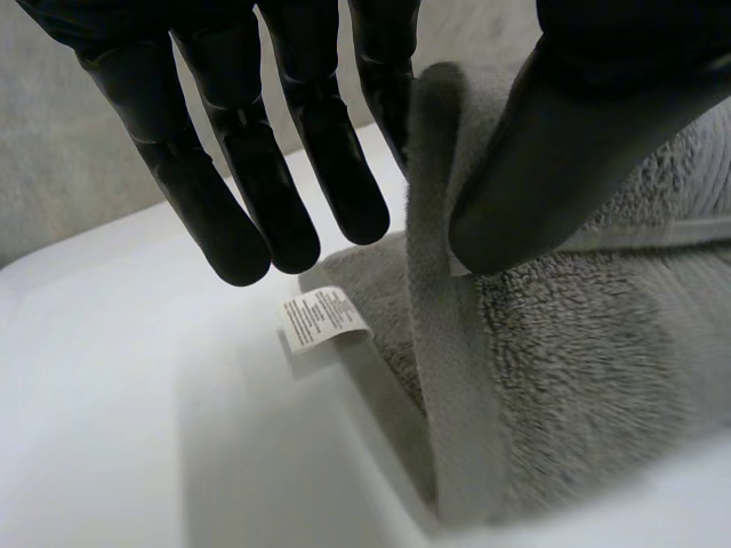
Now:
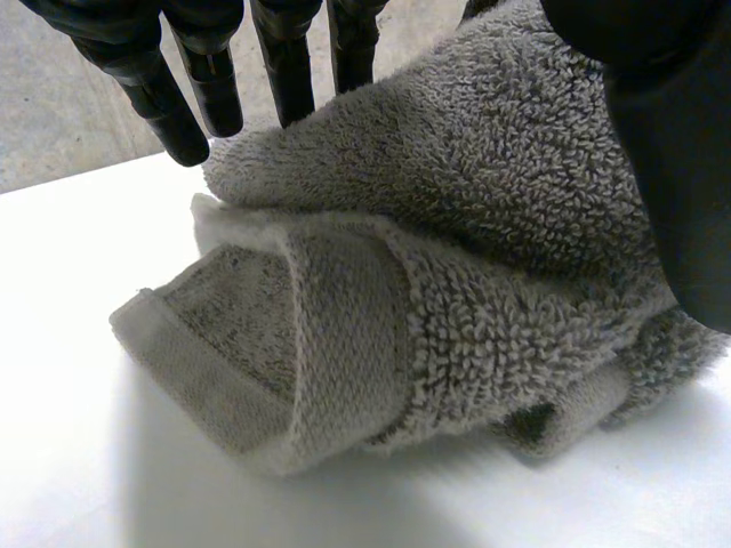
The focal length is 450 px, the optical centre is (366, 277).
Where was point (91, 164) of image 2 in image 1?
[360, 122]
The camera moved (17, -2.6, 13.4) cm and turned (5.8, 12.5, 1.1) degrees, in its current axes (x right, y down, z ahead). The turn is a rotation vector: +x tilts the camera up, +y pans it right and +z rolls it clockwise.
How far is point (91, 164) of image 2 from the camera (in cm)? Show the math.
Same point in image 1: (360, 122)
Lens distortion: small
Corrected for the turn = (360, 122) rotated by (-5.8, -12.5, -1.1) degrees = (259, 169)
Shift in x = 259 − 91 = 168 px
Pixels from centre = 259 − 366 = -107 px
Depth = (focal length × move right − pixels from centre × move ahead) / shift = (450 × 17 − (-107) × 13.4) / 168 = (7650 − (-1433.8)) / 168 = 9083.8 / 168 = 54.1 cm
